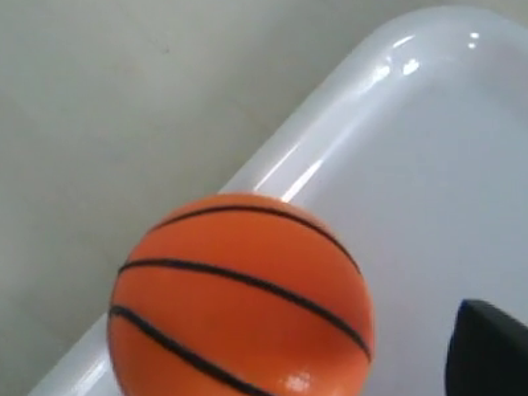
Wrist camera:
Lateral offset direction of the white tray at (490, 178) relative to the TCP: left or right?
right
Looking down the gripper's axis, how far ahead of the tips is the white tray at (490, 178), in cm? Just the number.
7.4
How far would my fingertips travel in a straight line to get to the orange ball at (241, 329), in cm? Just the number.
0.5
